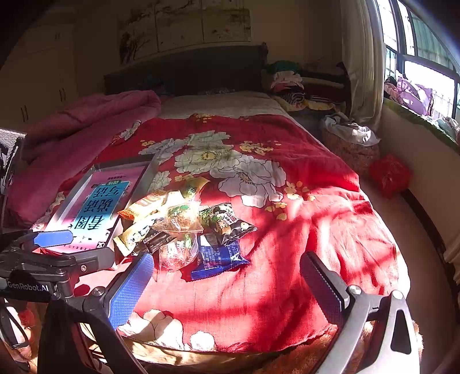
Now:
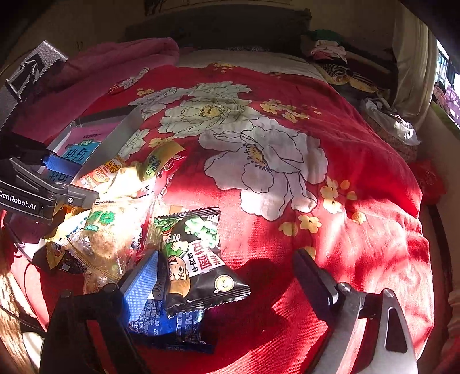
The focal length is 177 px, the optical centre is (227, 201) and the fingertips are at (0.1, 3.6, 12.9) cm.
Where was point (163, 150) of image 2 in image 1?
[195, 179]
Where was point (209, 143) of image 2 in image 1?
[217, 175]
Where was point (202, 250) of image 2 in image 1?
[231, 214]
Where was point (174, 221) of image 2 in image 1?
[215, 207]
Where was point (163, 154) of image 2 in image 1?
[196, 181]
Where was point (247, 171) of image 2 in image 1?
[242, 186]
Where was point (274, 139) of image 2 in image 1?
[252, 167]
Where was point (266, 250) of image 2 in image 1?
[261, 219]
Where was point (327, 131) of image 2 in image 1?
[285, 156]
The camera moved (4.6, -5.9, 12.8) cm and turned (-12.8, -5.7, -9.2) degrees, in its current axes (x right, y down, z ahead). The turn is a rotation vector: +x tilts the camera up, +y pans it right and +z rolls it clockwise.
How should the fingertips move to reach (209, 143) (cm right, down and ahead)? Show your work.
Same point in image 1: (217, 175)
Lens distortion: small
Without the rotation = (217, 175) rotated by (12.8, 5.7, 9.2) degrees = (242, 133)
Disparity in x = 242 - 209 = 33 px
Pixels from centre = 242 - 227 = 15 px
Depth = (focal length * move right - pixels from centre * move ahead) / disparity = (177 * 4.6 - 15 * 12.8) / 33 = (814.2 - 192) / 33 = 622.2 / 33 = 18.9 cm
Right of the camera ≈ -2.0 cm
Down from the camera ≈ -6.4 cm
From the fingertips = (right, down, depth) - fingertips = (-2.0, -6.4, 18.9) - (0.1, 3.6, 12.9) = (-2.1, -10.0, 6.0) cm
Is that point where the fingertips would close? no
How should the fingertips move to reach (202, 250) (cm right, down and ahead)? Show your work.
Same point in image 1: (231, 214)
Lens distortion: small
Without the rotation = (231, 214) rotated by (12.8, 5.7, 9.2) degrees = (250, 176)
Disparity in y = 176 - 250 = -74 px
Pixels from centre = 176 - 201 = -25 px
Depth = (focal length * move down - pixels from centre * move ahead) / disparity = (177 * (-5.9) - (-25) * 12.8) / (-74) = (-1044.3 - (-320)) / (-74) = -724.3 / (-74) = 9.8 cm
Right of the camera = (x - centre x) * depth / focal length = (202 - 227) * 9.8 / 177 = -1.4 cm
Down from the camera = (y - centre y) * depth / focal length = (250 - 201) * 9.8 / 177 = 2.7 cm
From the fingertips = (right, down, depth) - fingertips = (-1.4, 2.7, 9.8) - (0.1, 3.6, 12.9) = (-1.5, -0.9, -3.1) cm
Is that point where the fingertips would close? maybe
